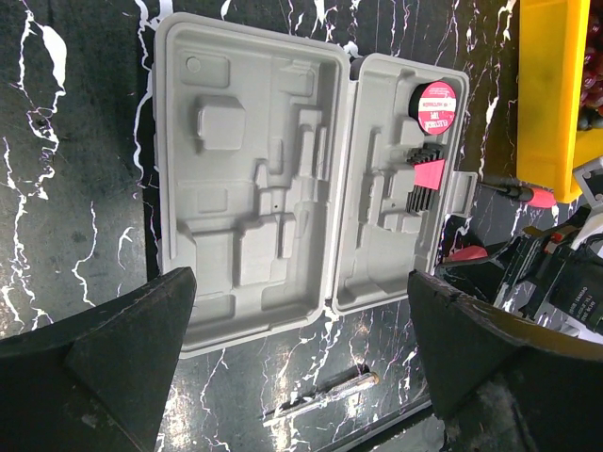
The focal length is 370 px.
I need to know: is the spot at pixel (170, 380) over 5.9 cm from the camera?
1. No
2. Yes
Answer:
2
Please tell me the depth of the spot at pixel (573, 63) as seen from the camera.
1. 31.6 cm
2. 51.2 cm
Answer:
1
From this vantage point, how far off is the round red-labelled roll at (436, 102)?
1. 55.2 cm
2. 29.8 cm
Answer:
2
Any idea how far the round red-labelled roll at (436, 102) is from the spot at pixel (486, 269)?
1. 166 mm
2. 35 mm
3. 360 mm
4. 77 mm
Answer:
1
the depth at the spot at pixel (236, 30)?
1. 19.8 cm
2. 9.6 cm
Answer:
1
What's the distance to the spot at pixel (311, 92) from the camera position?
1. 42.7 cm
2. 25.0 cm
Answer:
2
